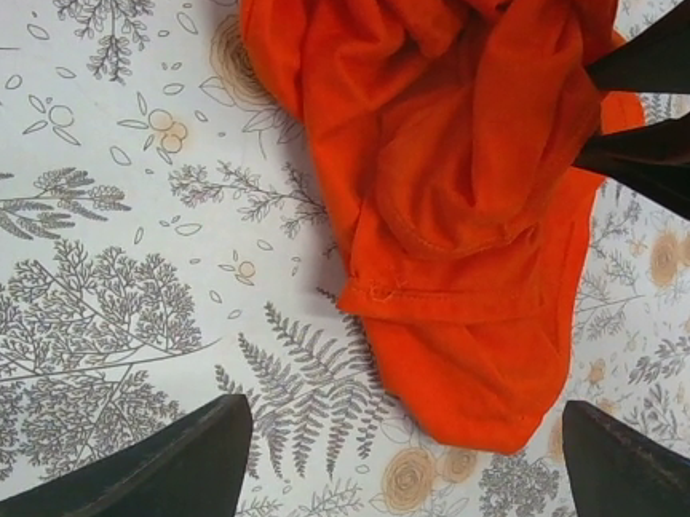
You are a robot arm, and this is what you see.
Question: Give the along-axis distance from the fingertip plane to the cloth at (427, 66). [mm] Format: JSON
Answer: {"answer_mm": 212}

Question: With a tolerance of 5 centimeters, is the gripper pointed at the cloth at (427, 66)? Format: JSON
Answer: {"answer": true}

